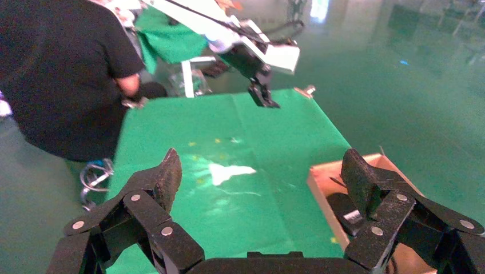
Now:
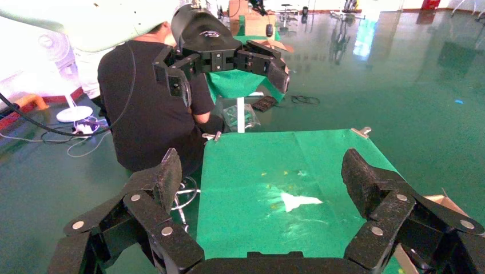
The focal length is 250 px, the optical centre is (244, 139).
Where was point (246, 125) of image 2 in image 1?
[196, 92]
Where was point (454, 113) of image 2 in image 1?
[399, 74]
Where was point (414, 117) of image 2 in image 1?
[364, 79]
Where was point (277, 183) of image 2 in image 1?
[206, 153]
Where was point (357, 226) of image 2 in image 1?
[292, 195]
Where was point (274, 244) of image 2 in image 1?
[195, 224]
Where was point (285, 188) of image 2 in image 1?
[215, 158]
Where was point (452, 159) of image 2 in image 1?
[396, 118]
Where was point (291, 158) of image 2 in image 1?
[226, 124]
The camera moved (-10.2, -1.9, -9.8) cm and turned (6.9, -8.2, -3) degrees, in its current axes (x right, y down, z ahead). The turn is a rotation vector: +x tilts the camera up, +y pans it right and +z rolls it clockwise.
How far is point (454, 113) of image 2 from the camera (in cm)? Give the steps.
Same point in image 1: (399, 74)
Lens distortion: small
With the camera's turn undone = (399, 74) rotated by (-6.9, 8.2, 3) degrees = (452, 110)
Shift in y = 110 - 113 = -3 px, too small to triangulate
Depth ≈ 216.7 cm
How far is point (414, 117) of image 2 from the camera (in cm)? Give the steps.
Same point in image 1: (364, 79)
Lens distortion: small
With the camera's turn undone = (364, 79) rotated by (-6.9, 8.2, 3) degrees = (411, 114)
Shift in x = 411 - 414 = -3 px, too small to triangulate
Depth ≈ 213.2 cm
